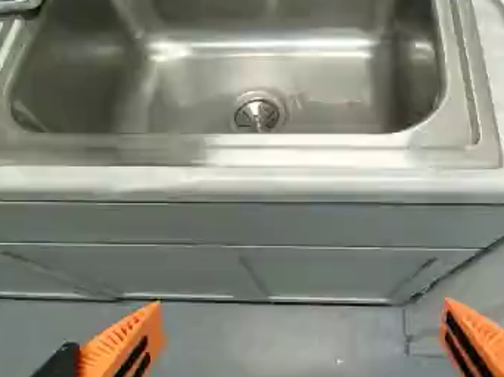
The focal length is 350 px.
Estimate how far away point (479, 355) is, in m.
0.142
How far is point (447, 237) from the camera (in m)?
0.493
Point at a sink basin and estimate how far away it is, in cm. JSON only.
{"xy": [232, 37], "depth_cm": 70.5}
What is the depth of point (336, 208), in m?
0.411
